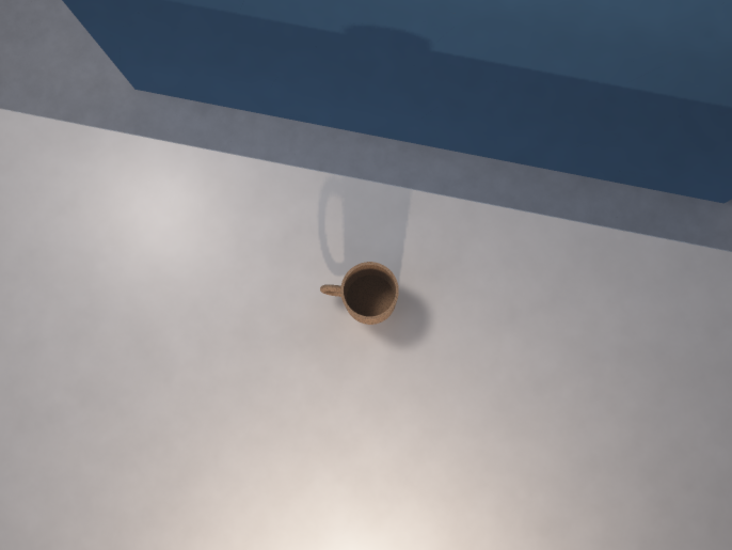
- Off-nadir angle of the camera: 9°
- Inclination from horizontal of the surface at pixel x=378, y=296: 0°
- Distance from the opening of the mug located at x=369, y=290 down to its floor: 92 millimeters
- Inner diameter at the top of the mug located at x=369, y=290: 78 millimeters
